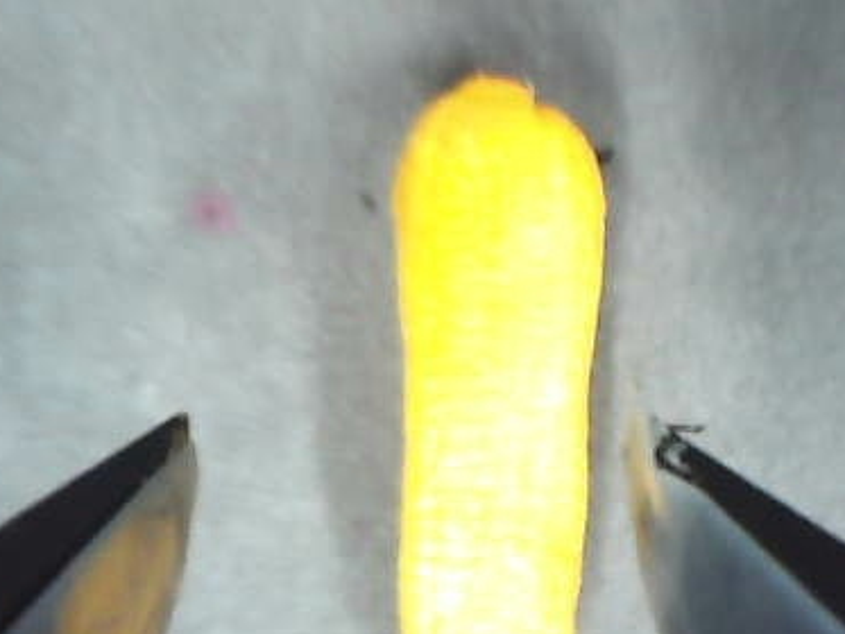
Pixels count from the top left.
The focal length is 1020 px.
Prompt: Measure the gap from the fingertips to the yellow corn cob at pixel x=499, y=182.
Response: approximately 6.9 centimetres

